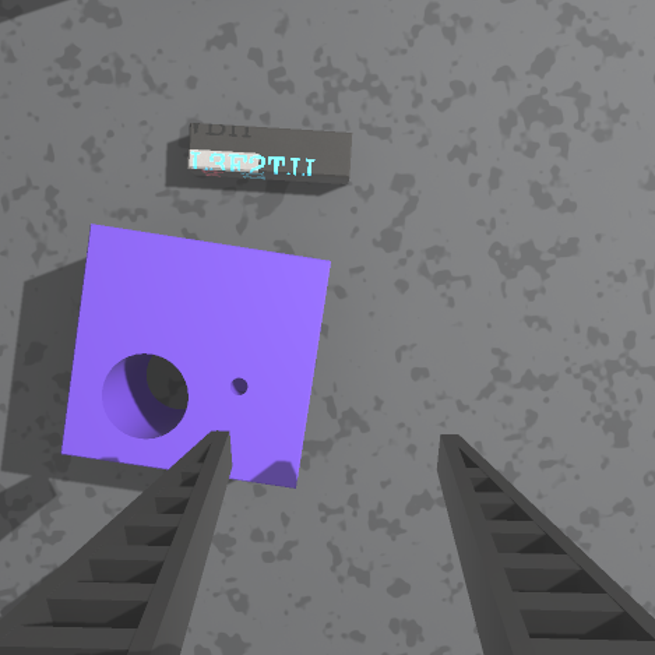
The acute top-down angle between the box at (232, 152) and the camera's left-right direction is 3 deg.
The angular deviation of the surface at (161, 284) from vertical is 90 deg.
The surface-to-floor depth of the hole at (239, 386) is 0.7 centimetres.
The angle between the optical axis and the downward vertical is 4 deg.
